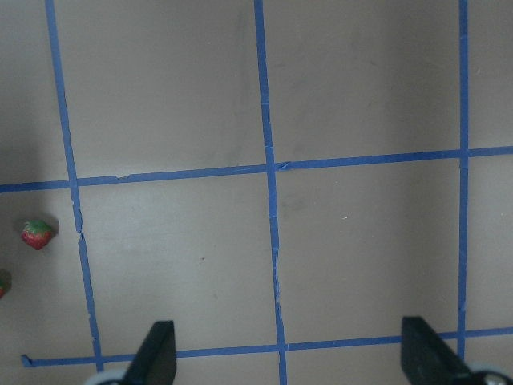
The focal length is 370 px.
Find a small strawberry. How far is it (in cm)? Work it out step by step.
Pixel: (36, 234)
Endpoints: (25, 225), (48, 242)
Size in pixels = √((48 − 25)² + (242 − 225)²) = 29 px
Physical size ≈ 3.4 cm
Distance = focal length × physical size / size in pixels = 370 × 3.4 / 29 = 43.4 cm
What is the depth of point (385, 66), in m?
0.44
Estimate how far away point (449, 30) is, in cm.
43.4
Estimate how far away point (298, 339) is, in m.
0.49
